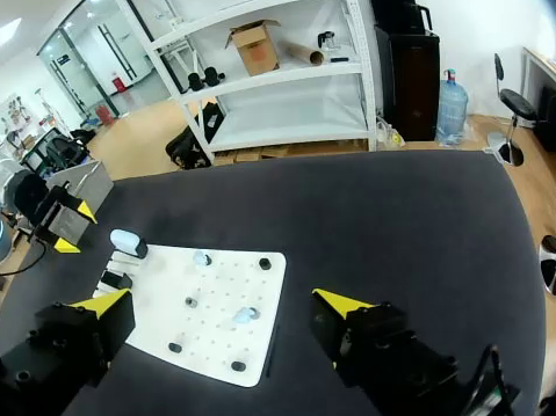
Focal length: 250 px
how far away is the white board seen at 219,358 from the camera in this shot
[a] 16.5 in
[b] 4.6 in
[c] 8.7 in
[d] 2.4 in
c
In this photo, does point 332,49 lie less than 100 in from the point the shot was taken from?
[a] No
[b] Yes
b
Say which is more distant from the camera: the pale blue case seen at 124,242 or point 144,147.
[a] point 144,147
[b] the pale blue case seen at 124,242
a
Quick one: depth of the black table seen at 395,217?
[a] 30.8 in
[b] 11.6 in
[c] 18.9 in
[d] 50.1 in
b
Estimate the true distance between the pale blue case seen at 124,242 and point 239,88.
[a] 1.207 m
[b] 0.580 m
a
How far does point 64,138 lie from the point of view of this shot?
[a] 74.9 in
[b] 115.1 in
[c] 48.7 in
a
